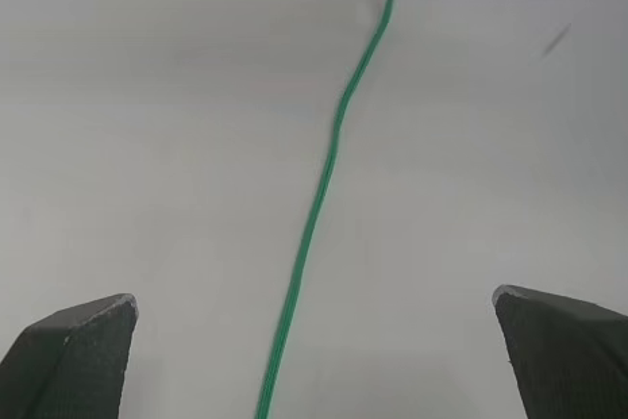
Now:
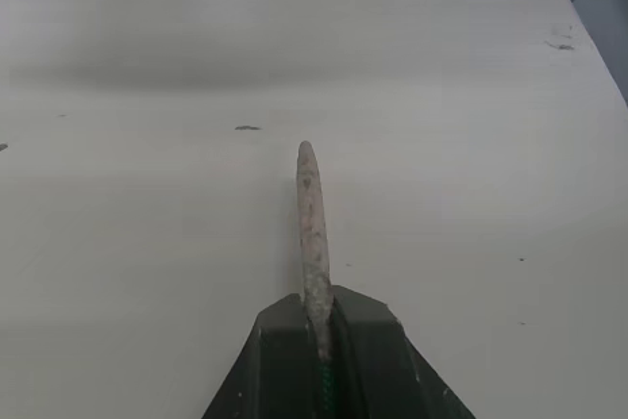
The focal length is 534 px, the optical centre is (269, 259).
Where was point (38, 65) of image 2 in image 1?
out of view
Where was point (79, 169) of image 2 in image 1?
out of view
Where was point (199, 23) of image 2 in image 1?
out of view
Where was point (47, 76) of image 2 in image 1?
out of view
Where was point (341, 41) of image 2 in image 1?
out of view
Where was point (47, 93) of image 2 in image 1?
out of view
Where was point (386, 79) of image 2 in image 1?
out of view
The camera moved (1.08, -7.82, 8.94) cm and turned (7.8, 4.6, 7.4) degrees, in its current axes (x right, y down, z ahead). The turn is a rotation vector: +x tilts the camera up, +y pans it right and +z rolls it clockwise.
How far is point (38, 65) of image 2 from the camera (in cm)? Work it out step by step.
Same point in image 1: out of view, so can't triangulate
Depth ≈ 14.1 cm
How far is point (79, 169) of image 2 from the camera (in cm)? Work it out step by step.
Same point in image 1: out of view, so can't triangulate
Depth ≈ 12.3 cm
